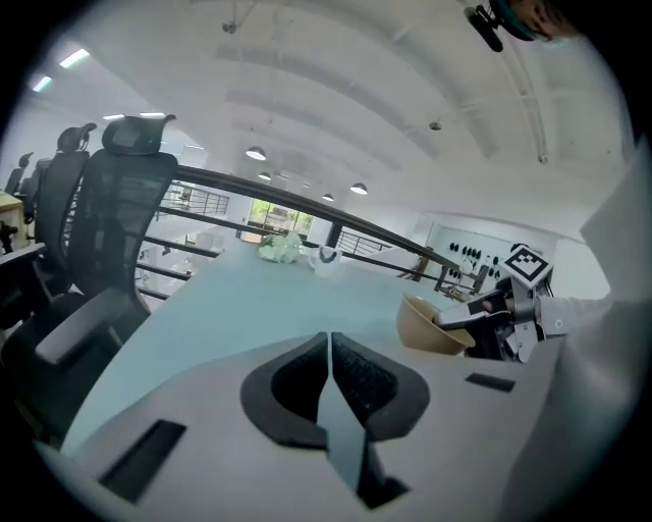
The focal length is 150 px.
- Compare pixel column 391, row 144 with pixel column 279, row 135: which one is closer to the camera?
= pixel column 391, row 144
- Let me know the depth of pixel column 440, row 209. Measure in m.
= 3.07
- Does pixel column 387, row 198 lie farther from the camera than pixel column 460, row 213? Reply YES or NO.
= YES
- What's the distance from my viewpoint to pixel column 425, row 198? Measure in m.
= 3.51
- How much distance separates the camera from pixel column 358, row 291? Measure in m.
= 0.47
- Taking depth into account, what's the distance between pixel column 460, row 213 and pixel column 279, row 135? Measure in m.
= 5.47
